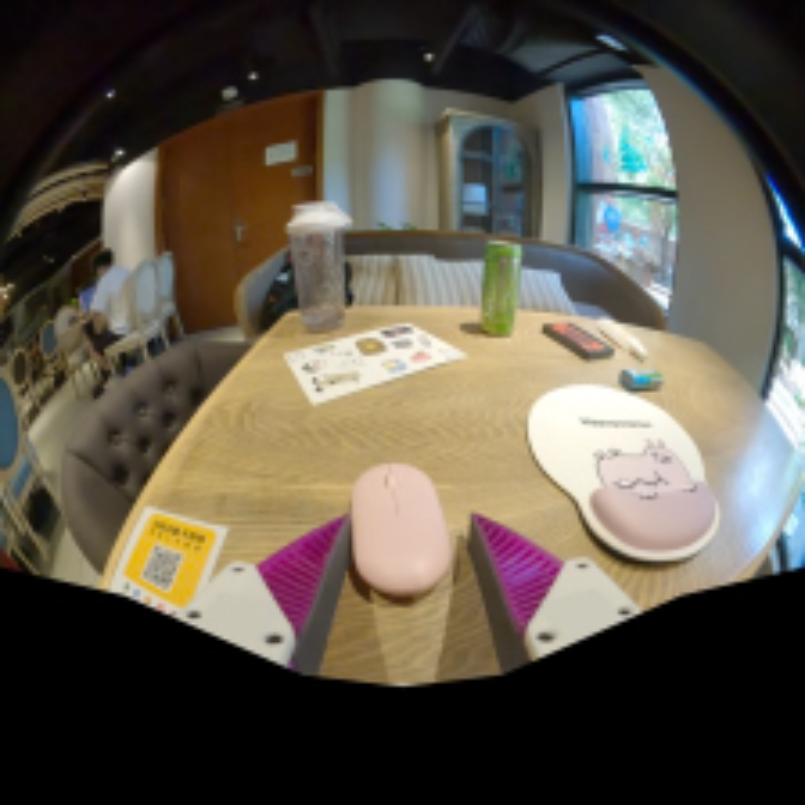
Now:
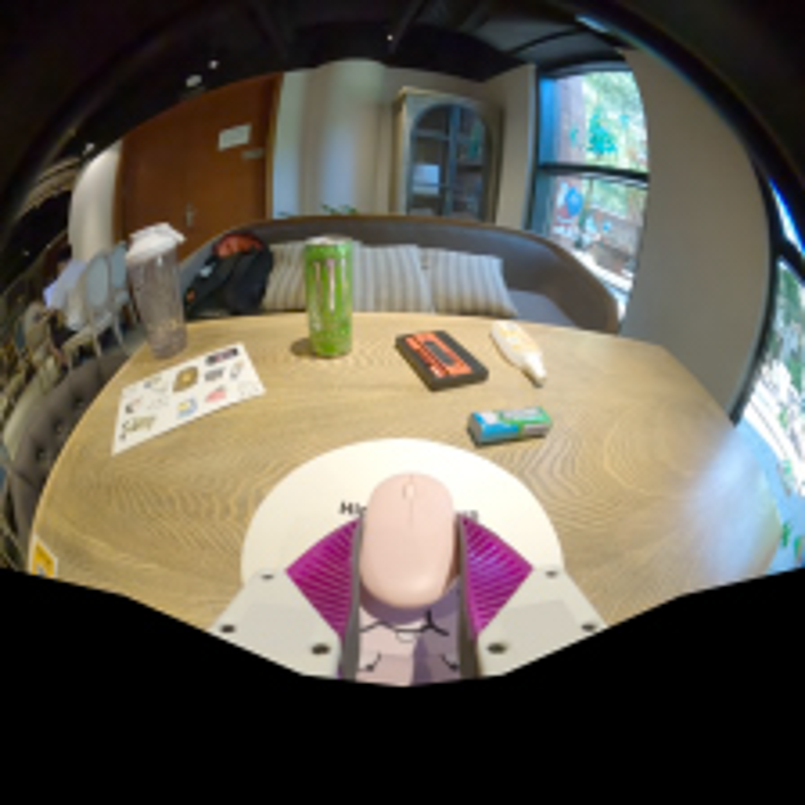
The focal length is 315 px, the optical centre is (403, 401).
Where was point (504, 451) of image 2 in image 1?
[644, 395]
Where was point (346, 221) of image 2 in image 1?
[419, 236]
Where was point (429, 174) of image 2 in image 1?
[477, 194]
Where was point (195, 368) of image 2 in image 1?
[375, 339]
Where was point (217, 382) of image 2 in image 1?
[412, 349]
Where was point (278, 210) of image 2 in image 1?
hidden
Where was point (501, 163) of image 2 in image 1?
[541, 182]
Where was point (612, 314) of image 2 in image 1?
[659, 321]
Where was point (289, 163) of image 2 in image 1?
[339, 181]
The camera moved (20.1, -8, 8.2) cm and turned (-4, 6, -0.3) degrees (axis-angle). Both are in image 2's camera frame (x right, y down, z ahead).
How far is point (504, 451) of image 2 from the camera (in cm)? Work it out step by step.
Same point in image 1: (644, 395)
Lens distortion: too large to triangulate
Estimated depth ≈ 29.1 cm
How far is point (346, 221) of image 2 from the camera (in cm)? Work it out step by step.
Same point in image 1: (419, 236)
Lens distortion: too large to triangulate
Estimated depth ≈ 128.1 cm
